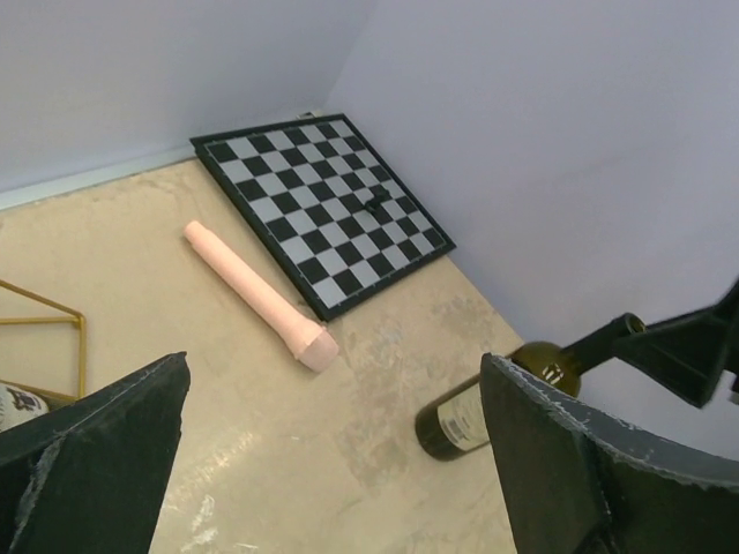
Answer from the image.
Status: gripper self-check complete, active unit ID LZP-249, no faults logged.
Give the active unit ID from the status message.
LZP-249
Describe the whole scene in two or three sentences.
A black and white checkered board lies on a beige surface next to a pale wall, with a peach-coloured flashlight-shaped object beside it. A dark bottle with a pale label lies to the right, and part of a gold wire frame shows at the left. Two dark gripper fingers reach in from the bottom of the view.
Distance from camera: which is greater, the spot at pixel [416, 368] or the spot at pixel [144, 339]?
Measured from the camera, the farther of the spot at pixel [416, 368] and the spot at pixel [144, 339] is the spot at pixel [416, 368].
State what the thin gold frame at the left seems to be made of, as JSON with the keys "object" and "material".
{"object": "thin gold frame", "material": "metal wire"}
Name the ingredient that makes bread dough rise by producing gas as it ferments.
Yeast
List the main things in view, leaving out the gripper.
checkered board, peach flashlight-shaped object, dark bottle, gold wire frame
